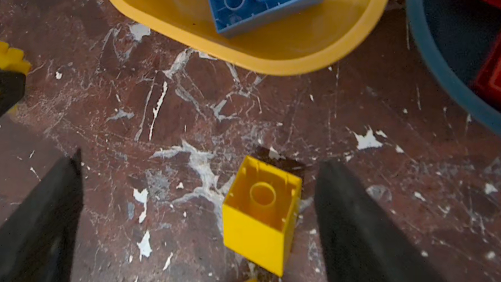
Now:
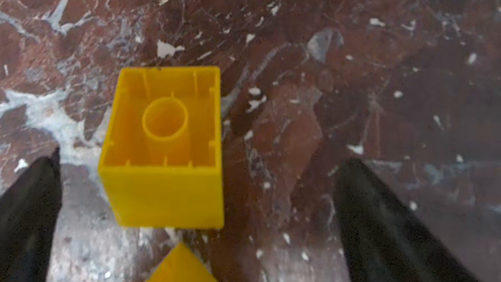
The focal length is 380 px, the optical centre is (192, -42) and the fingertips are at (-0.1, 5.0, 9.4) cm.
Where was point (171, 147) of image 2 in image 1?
[262, 212]
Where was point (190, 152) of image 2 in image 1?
[271, 219]
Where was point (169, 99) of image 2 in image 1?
[267, 185]
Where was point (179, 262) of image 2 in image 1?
out of view
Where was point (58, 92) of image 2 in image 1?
[208, 153]
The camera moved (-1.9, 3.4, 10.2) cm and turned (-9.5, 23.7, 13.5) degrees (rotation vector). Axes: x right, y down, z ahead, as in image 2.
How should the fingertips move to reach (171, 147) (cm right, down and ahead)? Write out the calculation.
Same point in image 1: (262, 212)
Lens distortion: small, but non-square pixels can throw off triangulation
Depth by eye ≈ 10.3 cm
Right of the camera ≈ -0.6 cm
Down from the camera ≈ 4.8 cm
From the fingertips = (right, down, depth) - fingertips = (-0.6, 4.8, 10.3) - (-0.1, 5.0, 9.4) = (-0.5, -0.2, 0.9) cm
Between the fingers? maybe
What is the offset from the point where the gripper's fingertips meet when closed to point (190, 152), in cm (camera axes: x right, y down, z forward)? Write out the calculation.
Same point in image 1: (271, 219)
Lens distortion: small, but non-square pixels can throw off triangulation
Depth by eye ≈ 10.1 cm
Right of the camera ≈ 0.0 cm
Down from the camera ≈ 4.8 cm
From the fingertips = (right, down, depth) - fingertips = (0.0, 4.8, 10.1) - (-0.1, 5.0, 9.4) = (0.1, -0.2, 0.7) cm
Between the fingers? maybe
